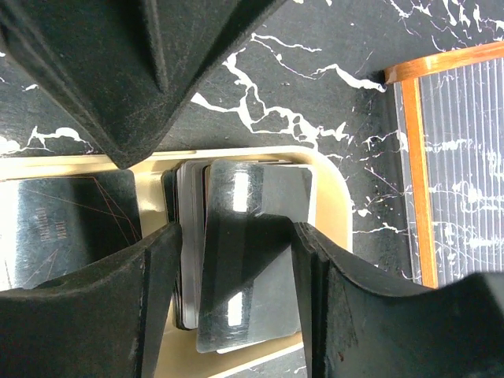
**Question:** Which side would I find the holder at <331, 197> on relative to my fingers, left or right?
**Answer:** right

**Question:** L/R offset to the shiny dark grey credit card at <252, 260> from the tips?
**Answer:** right 0.3 inches

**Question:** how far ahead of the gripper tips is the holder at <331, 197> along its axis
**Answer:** 0.8 inches

